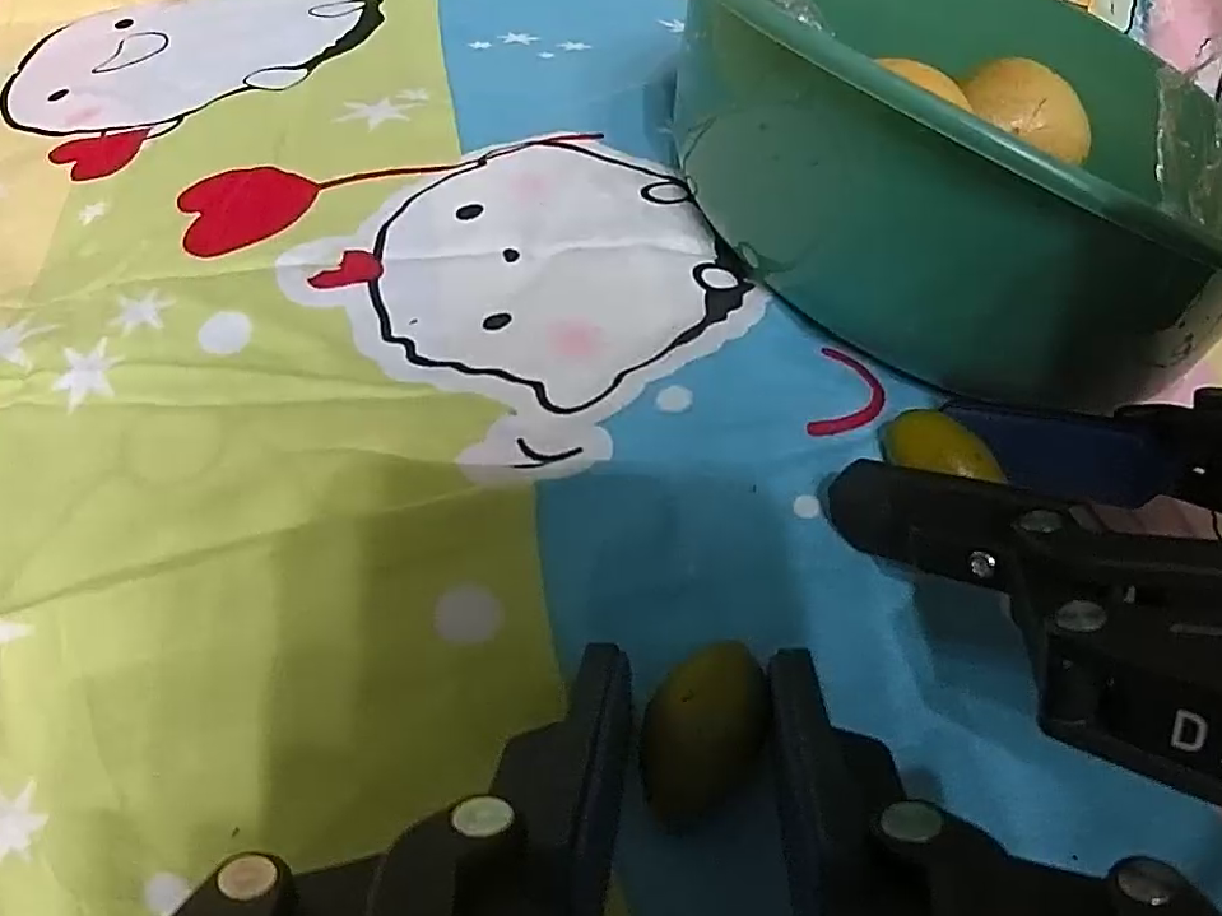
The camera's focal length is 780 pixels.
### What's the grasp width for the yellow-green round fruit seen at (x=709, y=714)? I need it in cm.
The yellow-green round fruit seen at (x=709, y=714): about 2.4 centimeters.

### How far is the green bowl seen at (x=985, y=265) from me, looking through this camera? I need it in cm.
Somewhere near 14.9 centimeters.

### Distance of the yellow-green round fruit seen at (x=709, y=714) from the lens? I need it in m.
Around 0.111 meters.

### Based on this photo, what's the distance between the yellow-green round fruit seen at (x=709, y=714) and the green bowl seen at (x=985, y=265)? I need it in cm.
Close to 10.4 centimeters.

